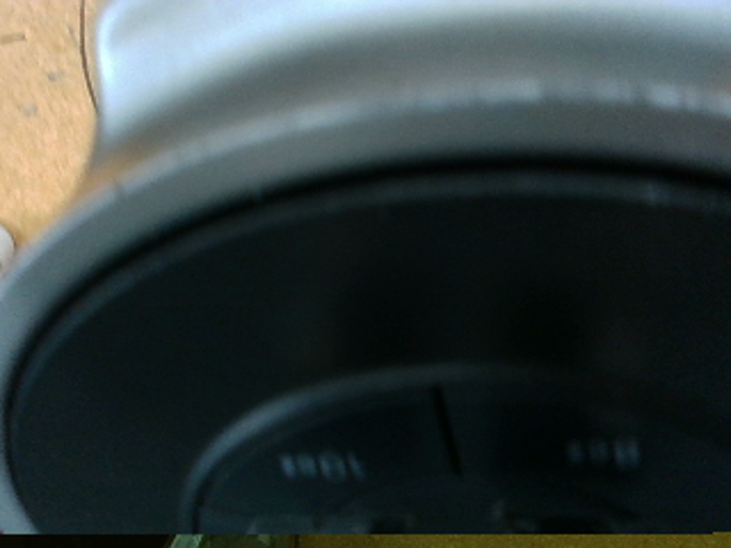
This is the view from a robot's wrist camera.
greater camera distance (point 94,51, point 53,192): point 53,192
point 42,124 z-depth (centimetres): 41
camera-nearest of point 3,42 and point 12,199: point 3,42
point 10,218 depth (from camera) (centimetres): 46
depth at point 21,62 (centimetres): 38
